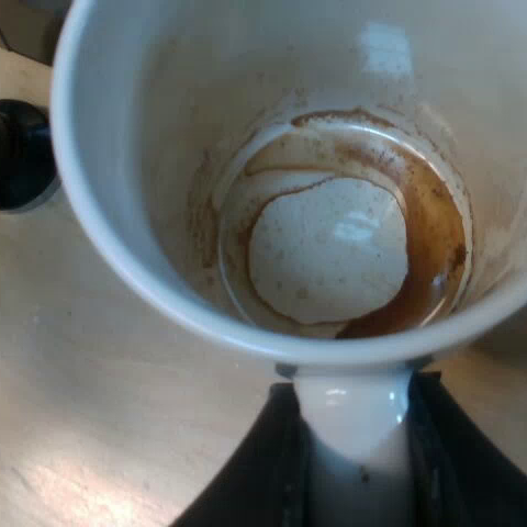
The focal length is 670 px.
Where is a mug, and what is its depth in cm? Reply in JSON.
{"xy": [148, 220], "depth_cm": 11.9}
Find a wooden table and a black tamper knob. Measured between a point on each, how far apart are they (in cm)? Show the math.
Wooden table: at (115, 417), depth ≈ 28.0 cm
Black tamper knob: at (11, 154), depth ≈ 28.5 cm
Gap in the image plane ≈ 11.9 cm
Depth gap = 28.5 - 28.0 = 0.5 cm
Total distance = √(gap in the image plane² + depth gap²) = √(11.9² + 0.5²) = 11.9 cm
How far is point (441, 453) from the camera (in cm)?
8.6
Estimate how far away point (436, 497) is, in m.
0.08
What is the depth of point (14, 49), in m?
0.30
